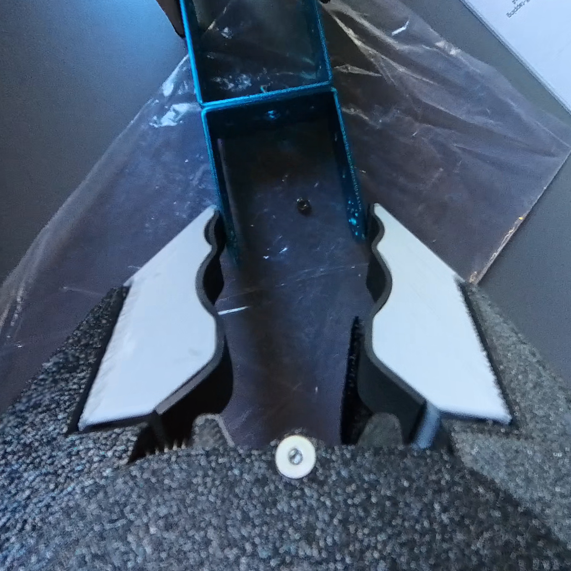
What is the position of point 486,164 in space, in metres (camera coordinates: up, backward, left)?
(0.059, -0.152, -0.098)

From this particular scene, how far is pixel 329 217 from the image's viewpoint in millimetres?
157

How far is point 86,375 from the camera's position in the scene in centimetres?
7.3

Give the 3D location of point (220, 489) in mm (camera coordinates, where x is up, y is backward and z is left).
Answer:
(-28, -53, 9)

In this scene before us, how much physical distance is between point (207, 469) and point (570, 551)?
0.166ft

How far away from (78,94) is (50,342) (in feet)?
0.388

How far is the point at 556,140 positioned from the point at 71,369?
209mm

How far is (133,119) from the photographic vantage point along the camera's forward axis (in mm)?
156

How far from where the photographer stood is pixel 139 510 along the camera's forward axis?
0.052 m

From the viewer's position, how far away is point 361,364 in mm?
83

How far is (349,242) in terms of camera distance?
6.23 inches

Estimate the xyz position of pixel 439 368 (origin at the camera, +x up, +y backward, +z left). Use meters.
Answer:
(-0.016, -0.070, -0.032)

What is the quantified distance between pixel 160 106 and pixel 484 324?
0.531 ft

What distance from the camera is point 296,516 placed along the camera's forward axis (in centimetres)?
5.0

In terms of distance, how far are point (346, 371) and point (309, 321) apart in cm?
2.9

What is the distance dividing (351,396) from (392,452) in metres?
0.114

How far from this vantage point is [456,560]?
0.150 feet

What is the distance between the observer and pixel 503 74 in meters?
0.147
